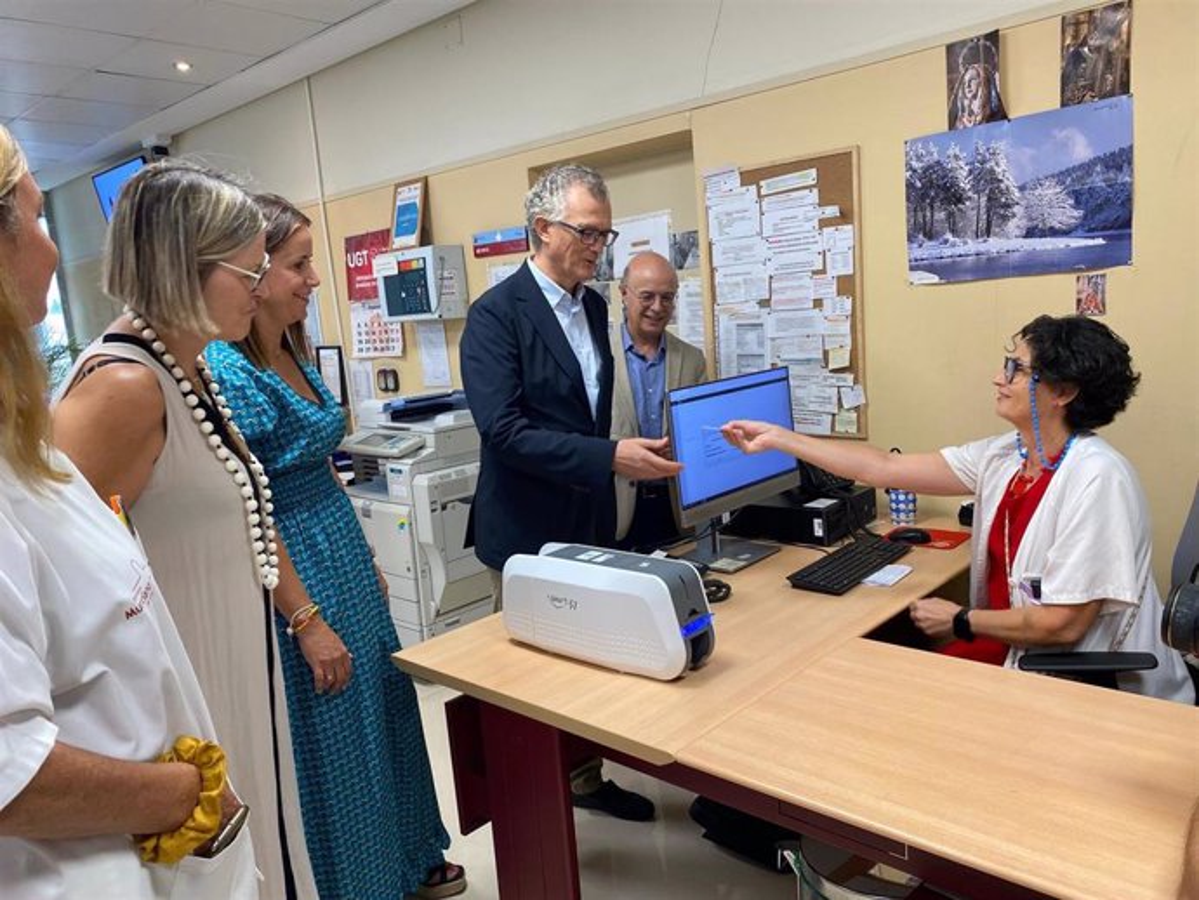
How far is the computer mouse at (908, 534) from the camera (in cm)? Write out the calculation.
Edges: (885, 536), (931, 536)
True size ≈ 13.1 cm
Size in the image = 931 - 885 = 46 px
Focal length ≈ 840 px
Distance = focal length × true size / size in the image = 840 × 13.1 / 46 = 239.2 cm
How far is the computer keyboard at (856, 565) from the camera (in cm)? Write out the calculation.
Edges: (787, 578), (910, 546)
True size ≈ 31.9 cm
Size in the image = √((910 - 787)² + (578 - 546)²) = 127 px
Distance = focal length × true size / size in the image = 840 × 31.9 / 127 = 211.0 cm
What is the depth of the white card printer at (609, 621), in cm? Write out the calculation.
Edges: (502, 594), (714, 627)
True size ≈ 39.8 cm
Size in the image = √((714 - 502)² + (627 - 594)²) = 215 px
Distance = focal length × true size / size in the image = 840 × 39.8 / 215 = 155.5 cm
